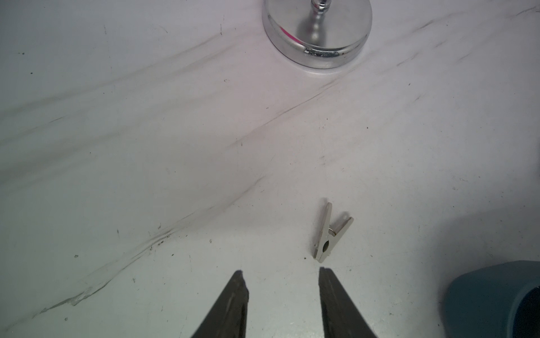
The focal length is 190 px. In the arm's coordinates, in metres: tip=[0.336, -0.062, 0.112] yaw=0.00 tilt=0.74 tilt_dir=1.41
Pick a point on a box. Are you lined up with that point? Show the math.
Box: pixel (491, 298)
Going straight down, the gripper lands at: (262, 249)
Error right in the picture ≈ 0.192 m
Error up in the picture ≈ -0.035 m
Picture right, in the arm's axes = (cos(yaw), sin(yaw)) = (cos(0.00), sin(0.00)) = (1.000, 0.000)
Picture up, in the arm's axes = (-sin(yaw), cos(yaw)) = (0.000, 1.000)
Move = error right × picture right + error up × picture up = 0.192 × (1.000, 0.000) + (-0.035) × (0.000, 1.000) = (0.192, -0.035) m
New position = tip + move = (0.336, -0.062) + (0.192, -0.035) = (0.528, -0.097) m
Length of the move = √(0.192² + (-0.035)²) = 0.195 m
Lined up (within 0.02 m)? 0.195 ≥ 0.02, so no
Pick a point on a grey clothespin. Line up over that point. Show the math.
Grey clothespin: pixel (328, 234)
Going straight down, the gripper lands at: (262, 249)
Error right in the picture ≈ 0.067 m
Error up in the picture ≈ 0.012 m
Picture right, in the arm's axes = (cos(yaw), sin(yaw)) = (cos(0.00), sin(0.00)) = (1.000, 0.000)
Picture up, in the arm's axes = (-sin(yaw), cos(yaw)) = (0.000, 1.000)
Move = error right × picture right + error up × picture up = 0.067 × (1.000, 0.000) + 0.012 × (0.000, 1.000) = (0.067, 0.012) m
New position = tip + move = (0.336, -0.062) + (0.067, 0.012) = (0.403, -0.050) m
Length of the move = √(0.067² + 0.012²) = 0.068 m
Lined up before moving (within 0.02 m)? 0.068 ≥ 0.02, so no
